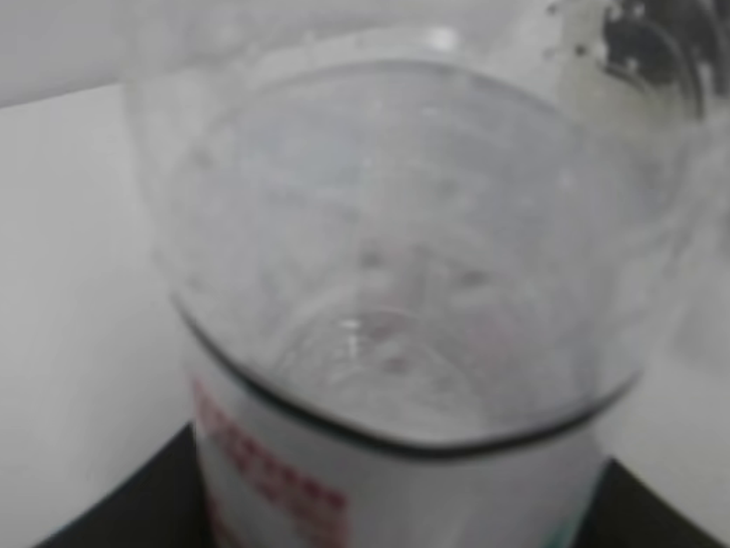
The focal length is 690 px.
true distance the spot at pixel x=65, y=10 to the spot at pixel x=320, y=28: 14.5 centimetres
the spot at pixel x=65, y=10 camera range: 34.5 centimetres
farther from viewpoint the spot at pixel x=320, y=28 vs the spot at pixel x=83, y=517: the spot at pixel x=320, y=28
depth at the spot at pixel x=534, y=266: 27.4 centimetres
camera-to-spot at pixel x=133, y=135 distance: 33.8 centimetres
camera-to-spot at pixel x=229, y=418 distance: 10.3 centimetres
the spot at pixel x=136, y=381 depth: 21.8 centimetres
